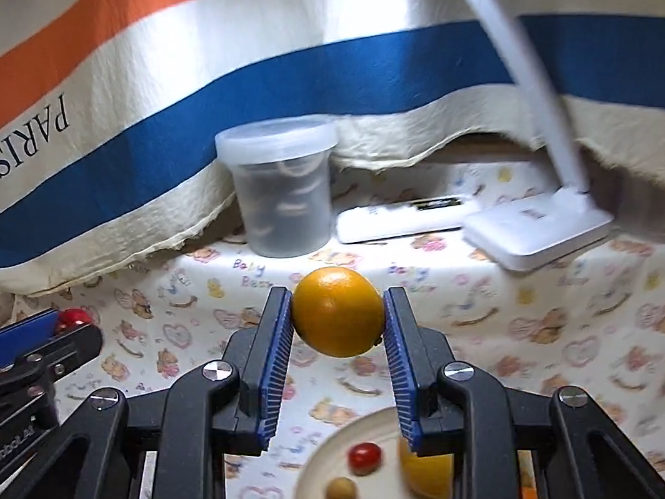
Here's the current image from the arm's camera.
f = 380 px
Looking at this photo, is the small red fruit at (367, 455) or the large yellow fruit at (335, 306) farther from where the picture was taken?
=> the small red fruit
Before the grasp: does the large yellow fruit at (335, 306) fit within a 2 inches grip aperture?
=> yes
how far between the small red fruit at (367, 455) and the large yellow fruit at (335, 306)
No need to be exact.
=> ~22 centimetres
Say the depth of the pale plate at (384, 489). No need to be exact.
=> ~23 centimetres
